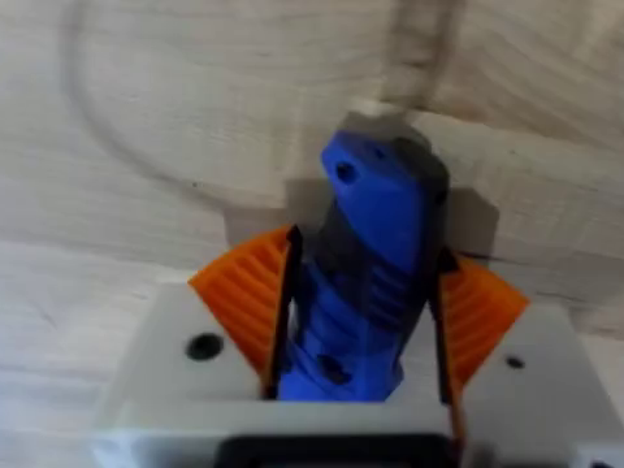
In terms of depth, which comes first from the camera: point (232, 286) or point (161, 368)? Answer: Point (161, 368).
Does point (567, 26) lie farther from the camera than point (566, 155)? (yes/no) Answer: No.
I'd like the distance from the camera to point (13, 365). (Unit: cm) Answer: ~26.5 cm.
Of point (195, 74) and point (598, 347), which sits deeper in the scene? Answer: Point (598, 347).
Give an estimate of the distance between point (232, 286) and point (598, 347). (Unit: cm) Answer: ~18.0 cm.
